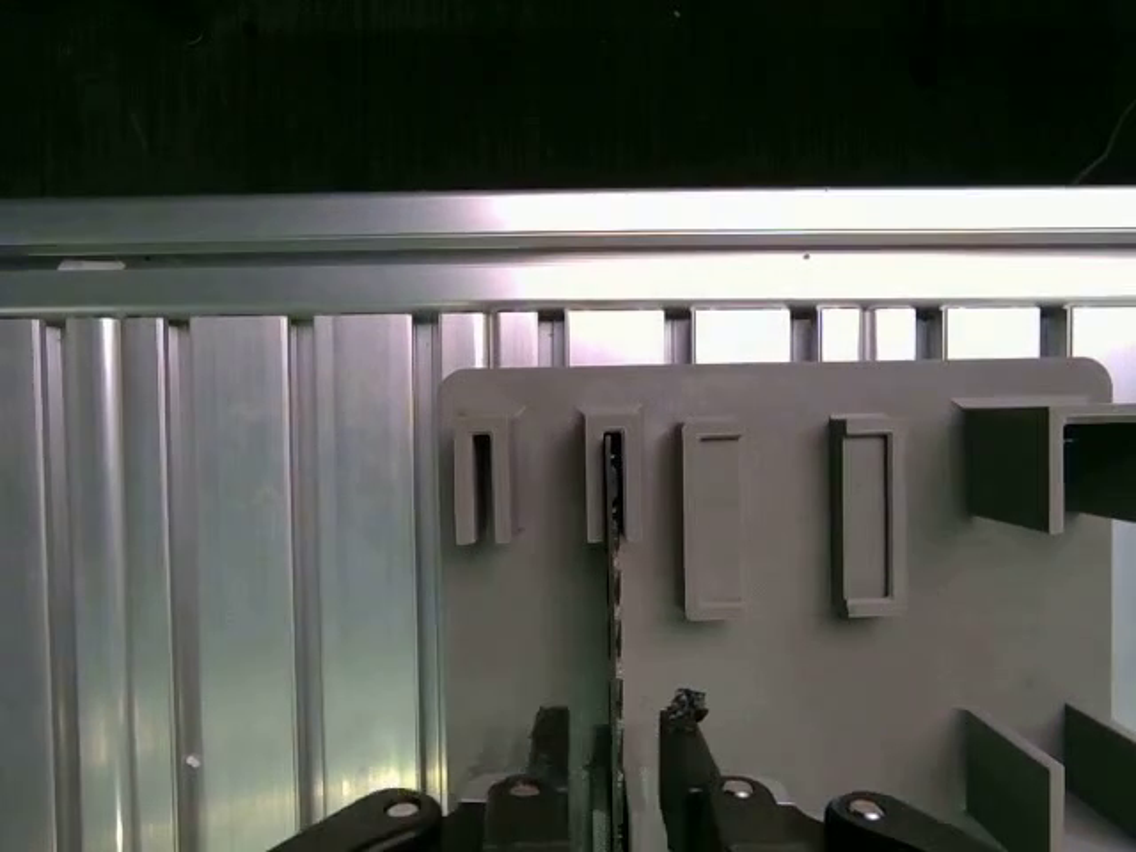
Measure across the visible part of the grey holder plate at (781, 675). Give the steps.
Physical span ≈ 20.6 cm
Edges: (445, 611), (1110, 600)
Span in the image = √((1110 - 445)² + (611 - 600)²) = 665 px
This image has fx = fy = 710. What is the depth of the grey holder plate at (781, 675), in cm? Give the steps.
Distance from the camera = focal length · physical span / span in the image = 710 · 20.6 / 665 = 22.0 cm
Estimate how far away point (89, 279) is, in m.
0.219
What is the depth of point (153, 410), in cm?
22.0
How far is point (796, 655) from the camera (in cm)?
21.6
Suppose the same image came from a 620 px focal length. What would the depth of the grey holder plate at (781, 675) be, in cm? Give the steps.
Distance from the camera = focal length · physical span / span in the image = 620 · 20.6 / 665 = 19.2 cm
